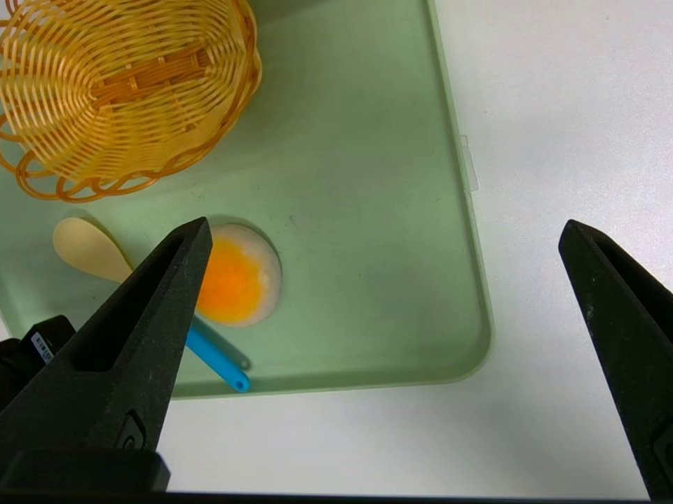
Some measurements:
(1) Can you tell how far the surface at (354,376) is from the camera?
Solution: about 30.5 cm
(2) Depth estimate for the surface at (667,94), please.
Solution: about 21.2 cm
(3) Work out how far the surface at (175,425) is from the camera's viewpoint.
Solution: about 37.3 cm
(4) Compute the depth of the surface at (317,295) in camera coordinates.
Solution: about 29.5 cm
